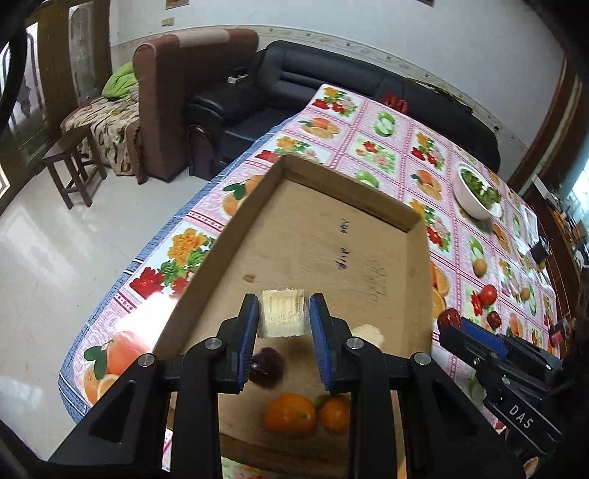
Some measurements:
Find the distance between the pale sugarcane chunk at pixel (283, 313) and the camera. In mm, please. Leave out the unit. 113
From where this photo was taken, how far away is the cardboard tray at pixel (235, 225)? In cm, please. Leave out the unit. 20.8
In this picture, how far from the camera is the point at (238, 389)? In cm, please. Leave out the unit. 6.5
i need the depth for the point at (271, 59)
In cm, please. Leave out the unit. 114.9
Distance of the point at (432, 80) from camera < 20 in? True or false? False.
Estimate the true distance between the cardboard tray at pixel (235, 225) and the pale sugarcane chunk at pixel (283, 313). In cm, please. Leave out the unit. 11.7
